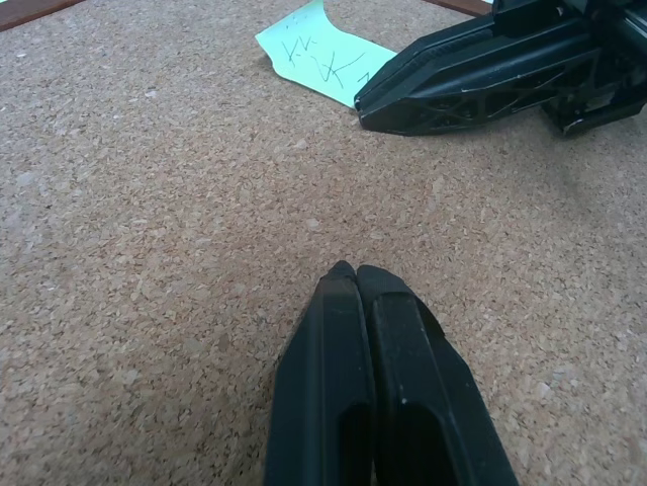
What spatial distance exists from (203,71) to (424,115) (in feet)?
0.29

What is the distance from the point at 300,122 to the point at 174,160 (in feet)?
0.15

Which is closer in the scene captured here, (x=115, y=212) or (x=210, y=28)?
(x=115, y=212)

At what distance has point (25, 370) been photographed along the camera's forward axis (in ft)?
0.28

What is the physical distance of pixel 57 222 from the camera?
0.358 feet

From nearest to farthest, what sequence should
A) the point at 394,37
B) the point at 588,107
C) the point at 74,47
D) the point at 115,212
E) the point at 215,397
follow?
the point at 215,397 → the point at 115,212 → the point at 588,107 → the point at 74,47 → the point at 394,37

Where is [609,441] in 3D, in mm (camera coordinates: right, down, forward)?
(64, 44, 88)

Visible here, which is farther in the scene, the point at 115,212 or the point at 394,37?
the point at 394,37

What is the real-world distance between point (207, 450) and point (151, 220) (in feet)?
0.21

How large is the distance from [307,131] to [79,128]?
0.254ft

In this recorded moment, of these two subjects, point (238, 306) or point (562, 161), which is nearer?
point (238, 306)

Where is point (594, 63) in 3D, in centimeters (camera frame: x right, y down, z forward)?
(8.5, -5.8, 12.3)

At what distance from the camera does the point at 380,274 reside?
0.10m

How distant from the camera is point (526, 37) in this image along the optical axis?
0.416 feet

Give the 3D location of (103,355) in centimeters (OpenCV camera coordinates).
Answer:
(-4.9, 2.5, 8.9)

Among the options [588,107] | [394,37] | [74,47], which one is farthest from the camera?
[394,37]

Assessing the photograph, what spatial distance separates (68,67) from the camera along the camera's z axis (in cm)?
15.3

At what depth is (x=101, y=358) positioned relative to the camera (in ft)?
0.29

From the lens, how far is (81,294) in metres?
0.10

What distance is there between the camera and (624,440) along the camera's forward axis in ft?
0.29

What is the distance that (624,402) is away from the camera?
9.4 centimetres

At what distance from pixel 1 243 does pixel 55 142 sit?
0.135 ft

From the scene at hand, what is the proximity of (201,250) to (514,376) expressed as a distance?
8.5cm
